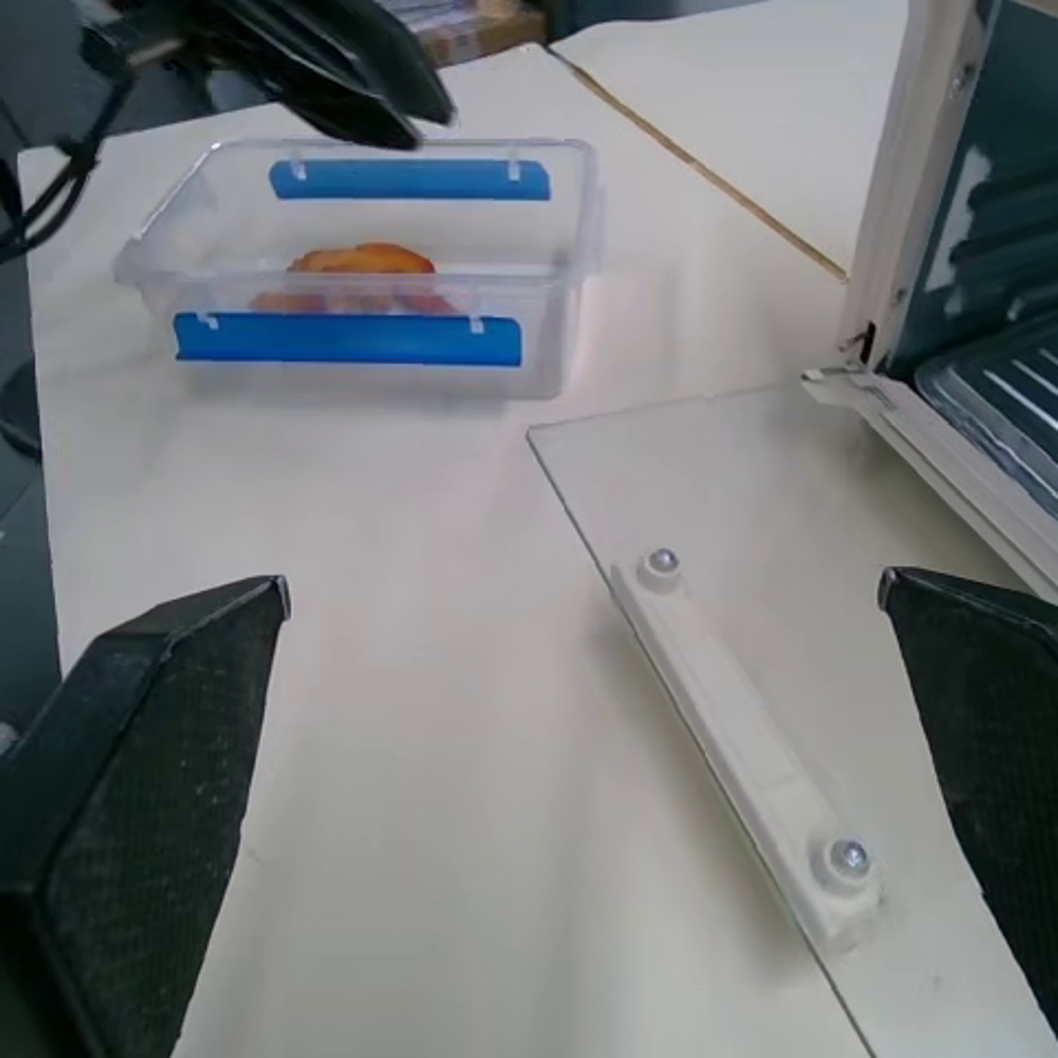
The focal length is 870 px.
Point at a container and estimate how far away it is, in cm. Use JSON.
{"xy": [499, 210], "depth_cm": 44.4}
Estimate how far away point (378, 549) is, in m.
0.331
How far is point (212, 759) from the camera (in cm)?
7.9
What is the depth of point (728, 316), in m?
0.423
